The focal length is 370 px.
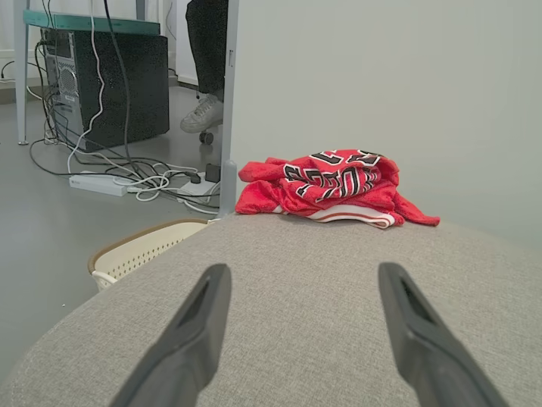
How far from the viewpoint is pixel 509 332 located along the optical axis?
0.906ft

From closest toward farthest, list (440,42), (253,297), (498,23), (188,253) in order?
1. (253,297)
2. (188,253)
3. (498,23)
4. (440,42)

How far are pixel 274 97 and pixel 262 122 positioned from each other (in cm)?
6.9

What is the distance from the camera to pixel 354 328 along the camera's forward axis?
0.276 m

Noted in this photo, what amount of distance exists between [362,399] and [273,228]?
229 millimetres

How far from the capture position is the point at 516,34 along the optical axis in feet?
1.983

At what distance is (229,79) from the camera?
924 millimetres

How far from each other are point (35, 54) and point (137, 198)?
0.776m

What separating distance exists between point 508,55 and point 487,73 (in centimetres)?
4.3

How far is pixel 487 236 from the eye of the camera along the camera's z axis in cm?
46.2

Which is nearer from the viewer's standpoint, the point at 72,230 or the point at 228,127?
the point at 228,127

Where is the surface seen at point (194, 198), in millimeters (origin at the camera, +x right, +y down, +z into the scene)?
(-260, -15, 1324)

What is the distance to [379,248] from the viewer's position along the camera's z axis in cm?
38.6

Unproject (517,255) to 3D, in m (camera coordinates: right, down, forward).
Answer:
(0.289, 0.061, 0.408)

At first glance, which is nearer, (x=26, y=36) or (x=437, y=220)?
(x=437, y=220)

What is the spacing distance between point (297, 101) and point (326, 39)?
14.3cm

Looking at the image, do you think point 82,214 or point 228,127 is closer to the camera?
point 228,127

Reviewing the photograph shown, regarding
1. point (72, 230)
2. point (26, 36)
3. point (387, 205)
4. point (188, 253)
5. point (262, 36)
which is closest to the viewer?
point (188, 253)

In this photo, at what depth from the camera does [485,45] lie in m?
0.633

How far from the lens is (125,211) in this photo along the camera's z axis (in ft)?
3.988

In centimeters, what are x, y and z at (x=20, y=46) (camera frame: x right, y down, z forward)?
(-89.5, -56.2, 144.0)

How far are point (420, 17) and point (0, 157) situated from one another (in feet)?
5.066

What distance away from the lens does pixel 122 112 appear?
165.5cm
